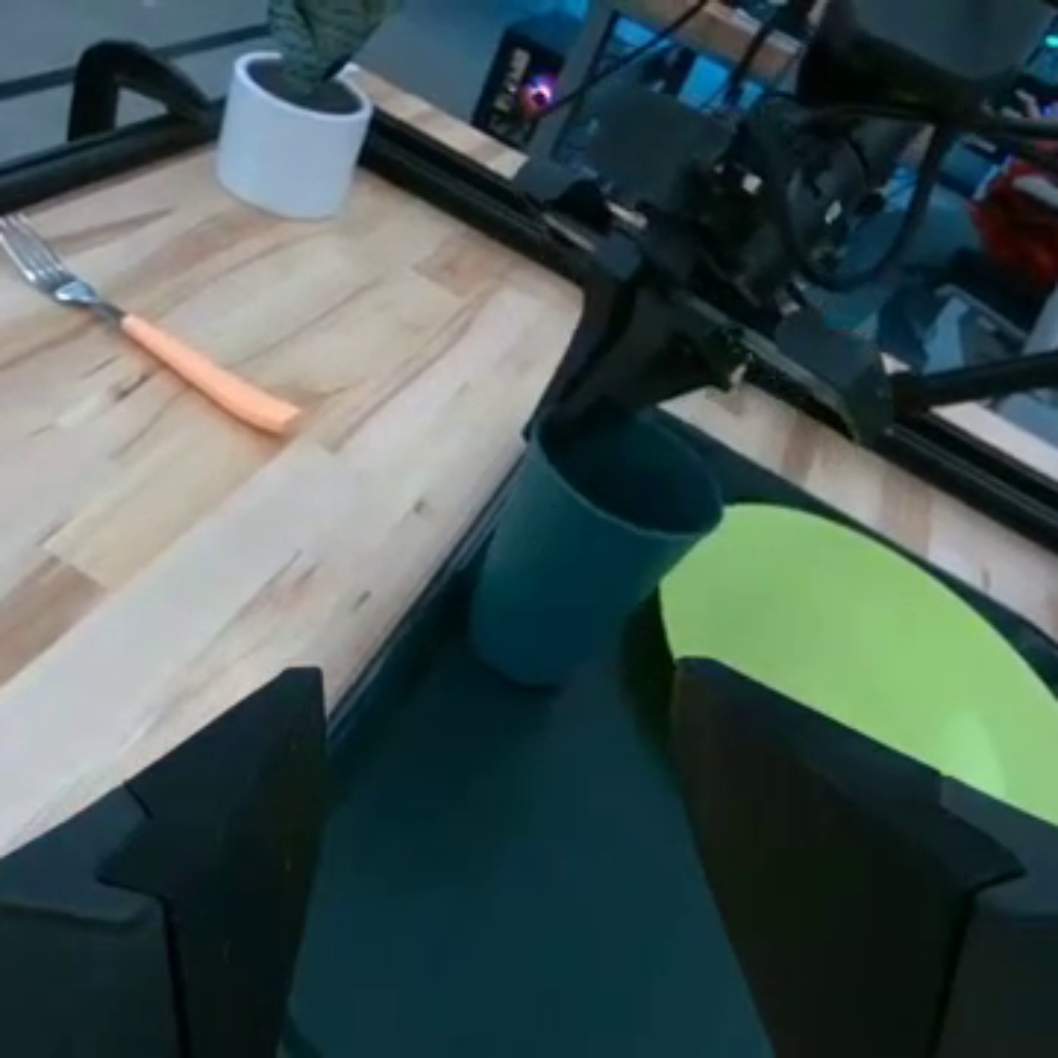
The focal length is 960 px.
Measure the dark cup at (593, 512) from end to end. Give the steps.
True size: about 12.6 cm
Endpoints: (474, 648), (668, 427)
Apparent size = sqrt((668 - 474)^2 + (648 - 427)^2) = 294 px
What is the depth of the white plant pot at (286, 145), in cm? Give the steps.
True size: about 9.2 cm
Endpoints: (224, 119), (356, 158)
Apparent size = sqrt((356 - 224)^2 + (158 - 119)^2) = 138 px
Distance from the camera = focal length * true size / apparent size = 960 * 9.2 / 138 = 64.0 cm
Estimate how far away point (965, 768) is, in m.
0.477
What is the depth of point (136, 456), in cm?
45.3
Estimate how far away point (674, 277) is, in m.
0.359
